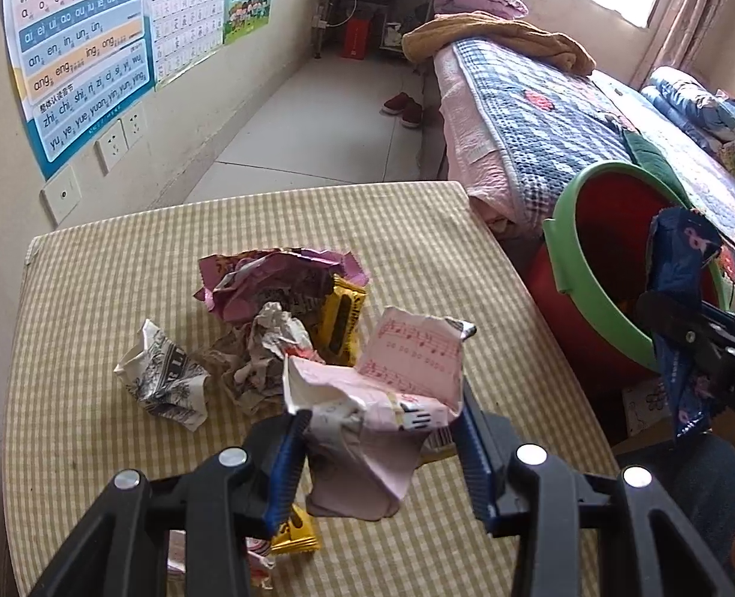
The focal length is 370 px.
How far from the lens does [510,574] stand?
204 mm

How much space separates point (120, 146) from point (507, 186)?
0.805m

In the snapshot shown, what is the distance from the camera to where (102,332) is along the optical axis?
0.272 m

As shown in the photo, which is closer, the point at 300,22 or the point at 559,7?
the point at 300,22

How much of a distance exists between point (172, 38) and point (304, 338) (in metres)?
0.934

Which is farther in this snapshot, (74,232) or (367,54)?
(367,54)

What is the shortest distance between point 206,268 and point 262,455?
9.47 inches

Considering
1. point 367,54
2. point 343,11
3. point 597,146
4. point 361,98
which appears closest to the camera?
point 597,146

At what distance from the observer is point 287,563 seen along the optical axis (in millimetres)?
198

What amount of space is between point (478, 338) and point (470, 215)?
0.570 ft

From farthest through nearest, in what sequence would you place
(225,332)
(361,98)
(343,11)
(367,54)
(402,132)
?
(367,54)
(343,11)
(361,98)
(402,132)
(225,332)

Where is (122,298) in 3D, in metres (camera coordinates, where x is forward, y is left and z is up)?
(0.296, 0.234, -0.001)

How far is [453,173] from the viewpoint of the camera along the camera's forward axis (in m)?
0.603

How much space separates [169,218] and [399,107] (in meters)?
1.425

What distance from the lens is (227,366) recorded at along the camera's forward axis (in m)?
0.254

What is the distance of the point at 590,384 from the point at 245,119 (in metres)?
1.472

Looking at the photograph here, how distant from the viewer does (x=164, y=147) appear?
2.770ft

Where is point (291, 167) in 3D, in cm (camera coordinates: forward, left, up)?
(119.9, 26.5, 44.9)

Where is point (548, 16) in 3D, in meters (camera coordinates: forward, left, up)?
(1.783, -1.239, 1.975)

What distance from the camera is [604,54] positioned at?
1880mm

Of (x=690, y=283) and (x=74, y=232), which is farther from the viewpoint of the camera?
(x=74, y=232)

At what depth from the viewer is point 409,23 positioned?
1868 millimetres

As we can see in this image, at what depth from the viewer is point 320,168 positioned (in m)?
1.214
